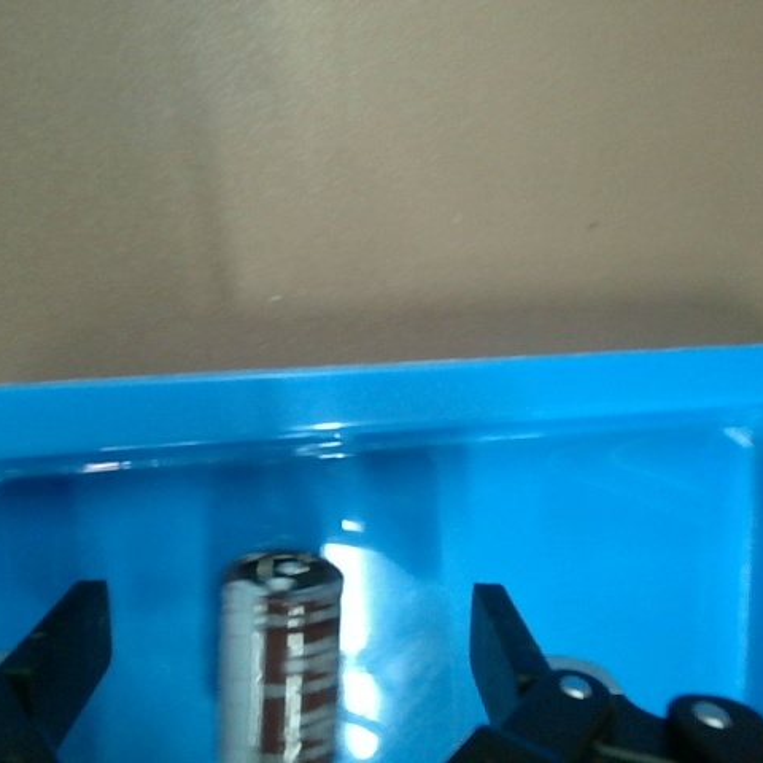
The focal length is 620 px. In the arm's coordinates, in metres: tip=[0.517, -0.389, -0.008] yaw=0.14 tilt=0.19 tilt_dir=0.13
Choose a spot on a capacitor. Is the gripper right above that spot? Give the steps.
Capacitor: at (282, 595)
Where the gripper would land: (289, 621)
Gap right in the image ≈ -0.004 m
Gap up in the image ≈ 0.021 m
Image right, in the arm's axes = (cos(yaw), sin(yaw)) = (cos(0.14), sin(0.14)) = (0.990, 0.140)
Image up, in the arm's axes = (-sin(yaw), cos(yaw)) = (-0.140, 0.990)
Move = gap right × image right + gap up × image up = -0.004 × (0.990, 0.140) + 0.021 × (-0.140, 0.990) = (-0.007, 0.020) m
Goal = tip + move = (0.517, -0.389) + (-0.007, 0.020) = (0.510, -0.369) m
Distance to move = √((-0.007)² + 0.020²) = 0.021 m
Lined up (within 0.02 m)? 0.021 ≥ 0.02, so no
